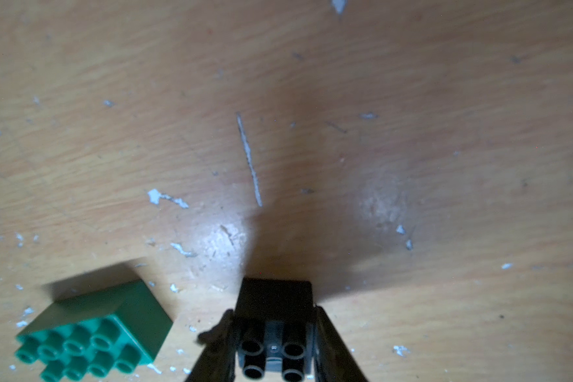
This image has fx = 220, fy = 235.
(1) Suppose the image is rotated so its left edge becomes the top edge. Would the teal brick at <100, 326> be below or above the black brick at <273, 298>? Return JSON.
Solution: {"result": "above"}
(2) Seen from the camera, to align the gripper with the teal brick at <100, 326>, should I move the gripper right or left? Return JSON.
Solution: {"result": "left"}
